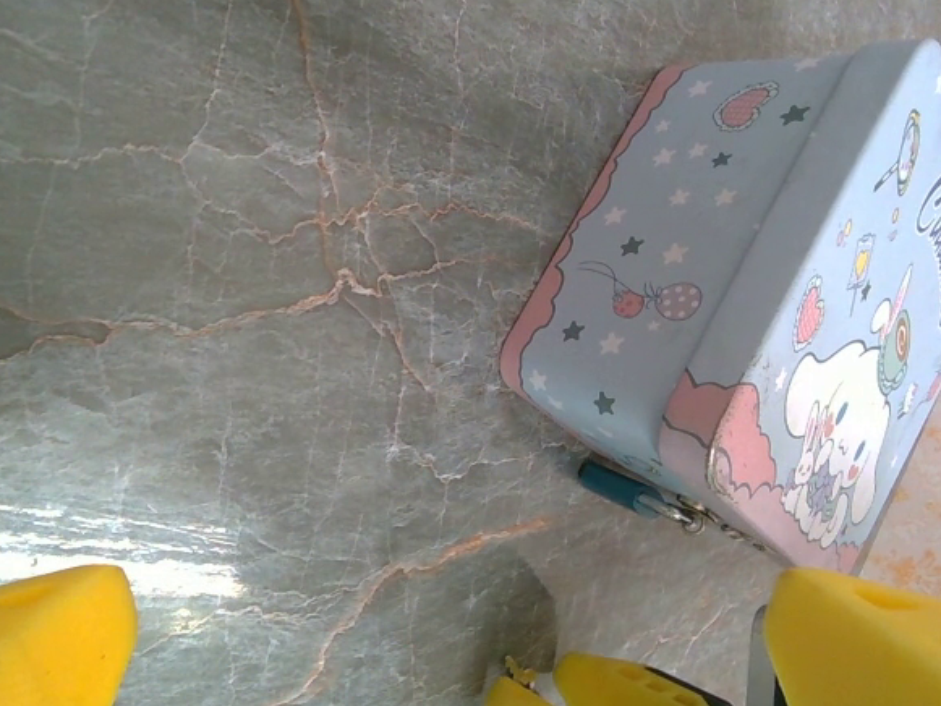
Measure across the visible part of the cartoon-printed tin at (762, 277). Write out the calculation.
Actual size ≈ 15.3 cm
Edge pixels: (656, 512), (868, 46)
Size in the image = √((868 − 656)² + (512 − 46)²) = 512 px
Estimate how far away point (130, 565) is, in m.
0.144
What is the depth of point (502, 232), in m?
0.187
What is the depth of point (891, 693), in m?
0.070
